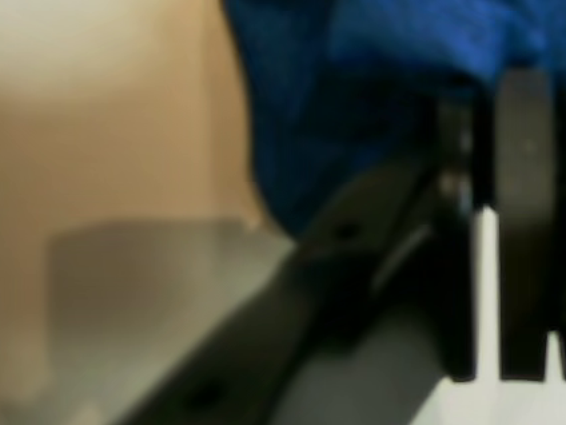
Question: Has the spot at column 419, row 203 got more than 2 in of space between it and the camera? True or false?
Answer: true

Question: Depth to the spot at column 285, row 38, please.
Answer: approximately 6.4 in

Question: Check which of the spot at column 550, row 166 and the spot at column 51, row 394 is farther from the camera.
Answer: the spot at column 51, row 394

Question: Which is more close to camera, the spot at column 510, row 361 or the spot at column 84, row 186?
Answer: the spot at column 510, row 361

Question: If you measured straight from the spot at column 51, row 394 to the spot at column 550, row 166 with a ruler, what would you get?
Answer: approximately 6.2 in

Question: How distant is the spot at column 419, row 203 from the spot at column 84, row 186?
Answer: approximately 5.0 in

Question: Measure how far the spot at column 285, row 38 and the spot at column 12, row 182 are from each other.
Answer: approximately 3.3 in

